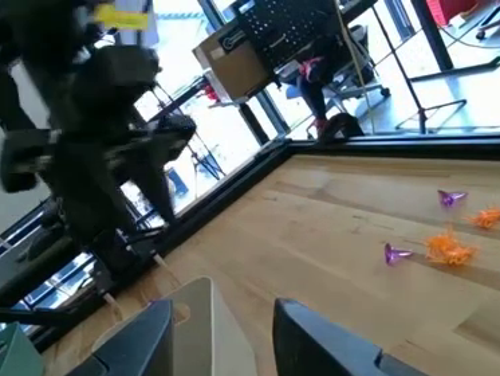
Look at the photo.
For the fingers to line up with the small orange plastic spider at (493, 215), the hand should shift 0.238 meters right.
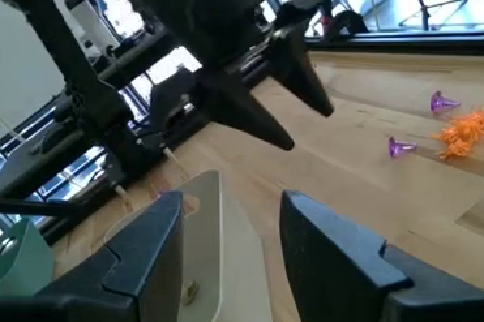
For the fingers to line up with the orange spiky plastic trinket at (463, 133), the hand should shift 0.209 meters right.
